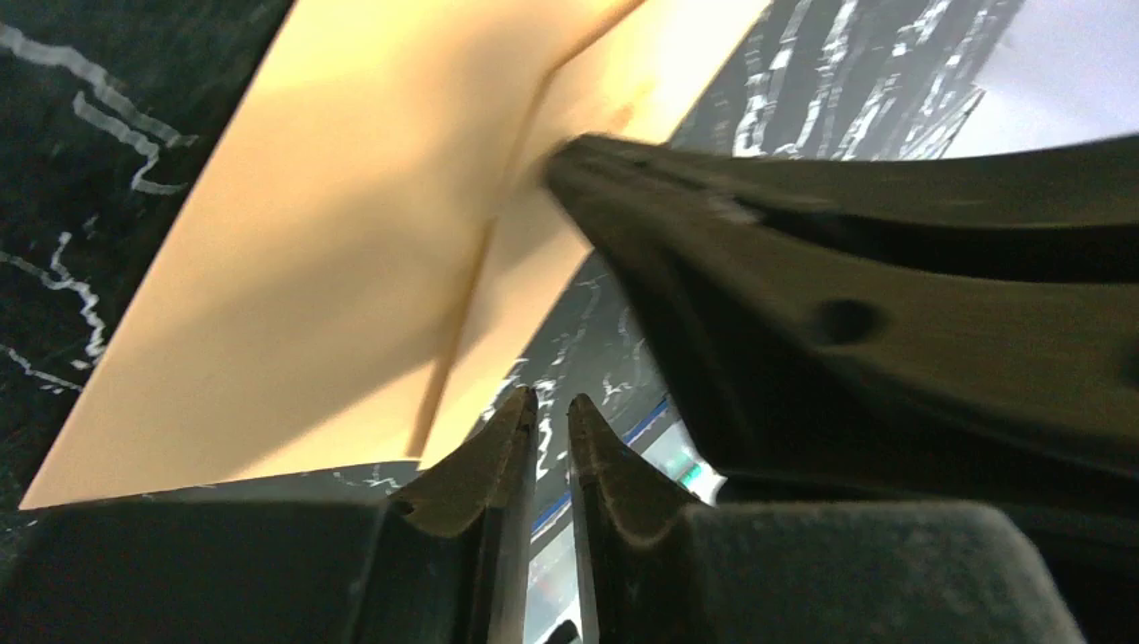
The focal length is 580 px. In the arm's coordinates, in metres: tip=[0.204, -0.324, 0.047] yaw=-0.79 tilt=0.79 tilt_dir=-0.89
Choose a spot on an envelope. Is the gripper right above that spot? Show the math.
Envelope: at (374, 251)
Going straight down, the gripper lands at: (479, 334)
Offset right in the picture ≈ -0.019 m
Offset up in the picture ≈ 0.049 m
Picture right, in the arm's axes = (cos(yaw), sin(yaw)) = (cos(-0.79), sin(-0.79)) = (0.704, -0.710)
Picture up, in the arm's axes = (-sin(yaw), cos(yaw)) = (0.710, 0.704)
Move = offset right · picture right + offset up · picture up = -0.019 · (0.704, -0.710) + 0.049 · (0.710, 0.704) = (0.021, 0.048) m
Target = tip + move = (0.204, -0.324) + (0.021, 0.048) = (0.225, -0.276) m
Distance to move = √(0.021² + 0.048²) = 0.052 m
Lined up (within 0.02 m)? 0.052 ≥ 0.02, so no
